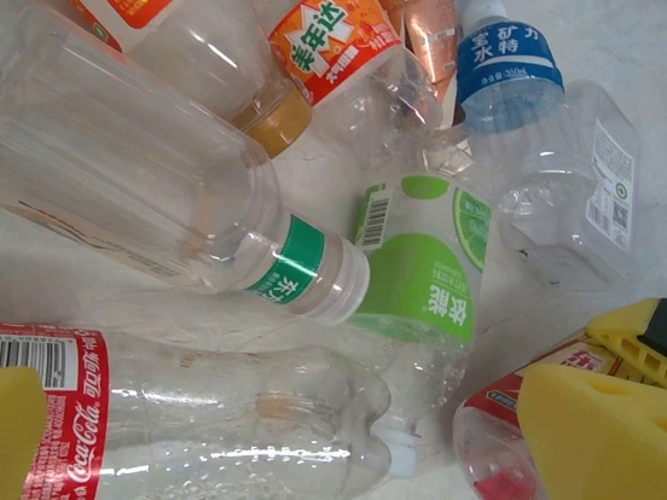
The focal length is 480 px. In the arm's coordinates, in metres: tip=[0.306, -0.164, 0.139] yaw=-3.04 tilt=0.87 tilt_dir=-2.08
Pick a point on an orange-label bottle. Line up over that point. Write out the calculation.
Orange-label bottle: at (338, 28)
Spot straight below the gripper: (150, 364)
Gap right in the image ≈ 0.076 m
Gap up in the image ≈ 0.142 m
Image right, in the arm's axes = (cos(yaw), sin(yaw)) = (cos(-3.04), sin(-3.04)) = (-0.995, -0.101)
Image up, in the arm's axes = (-sin(yaw), cos(yaw)) = (0.101, -0.995)
Move = gap right * image right + gap up * image up = 0.076 * (-0.995, -0.101) + 0.142 * (0.101, -0.995) = (-0.061, -0.149) m
New position = tip + move = (0.306, -0.164) + (-0.061, -0.149) = (0.245, -0.313) m
Distance to move = sqrt((-0.061)^2 + (-0.149)^2) = 0.161 m
Lined up before the move (within 0.02 m)? 0.161 >= 0.02, so no
